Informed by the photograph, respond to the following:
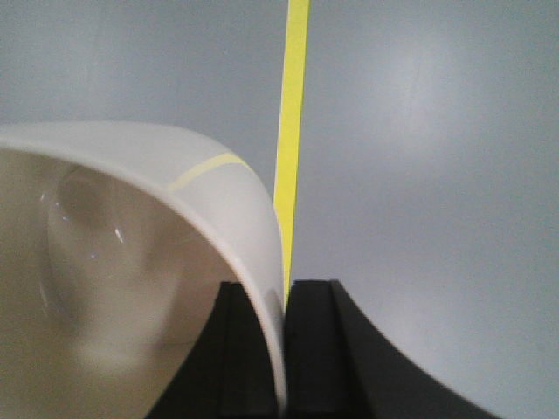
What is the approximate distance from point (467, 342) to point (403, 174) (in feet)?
1.41

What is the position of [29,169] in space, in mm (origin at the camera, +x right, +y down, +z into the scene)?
(-78, -8, 136)

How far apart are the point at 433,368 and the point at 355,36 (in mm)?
871

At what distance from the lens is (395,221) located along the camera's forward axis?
1.09 m

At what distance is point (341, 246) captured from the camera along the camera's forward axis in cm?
108.6

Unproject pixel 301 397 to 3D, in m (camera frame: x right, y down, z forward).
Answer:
(0.004, 0.035, 0.075)

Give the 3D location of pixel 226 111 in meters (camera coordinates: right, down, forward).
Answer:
(-0.143, -0.230, 1.182)

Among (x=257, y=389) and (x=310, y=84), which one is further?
(x=310, y=84)

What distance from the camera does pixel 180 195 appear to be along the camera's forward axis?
84 mm

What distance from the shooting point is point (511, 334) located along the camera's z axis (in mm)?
1016

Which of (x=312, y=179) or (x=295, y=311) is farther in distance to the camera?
(x=312, y=179)

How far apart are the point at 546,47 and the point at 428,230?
59.8cm

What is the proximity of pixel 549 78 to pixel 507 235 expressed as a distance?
1.447 feet

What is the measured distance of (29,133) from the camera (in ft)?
0.30

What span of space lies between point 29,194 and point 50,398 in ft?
0.24

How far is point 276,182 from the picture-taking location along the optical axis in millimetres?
1136

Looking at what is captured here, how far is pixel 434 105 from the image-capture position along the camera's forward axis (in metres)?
1.15

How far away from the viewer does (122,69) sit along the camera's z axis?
1.23 m

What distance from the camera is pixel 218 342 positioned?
0.09 metres

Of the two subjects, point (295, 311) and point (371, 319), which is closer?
point (295, 311)

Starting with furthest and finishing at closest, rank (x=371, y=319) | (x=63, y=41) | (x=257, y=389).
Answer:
1. (x=63, y=41)
2. (x=371, y=319)
3. (x=257, y=389)

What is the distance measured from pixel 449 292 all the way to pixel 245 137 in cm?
64.5

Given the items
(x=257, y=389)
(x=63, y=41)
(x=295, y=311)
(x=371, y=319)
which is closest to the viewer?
(x=257, y=389)
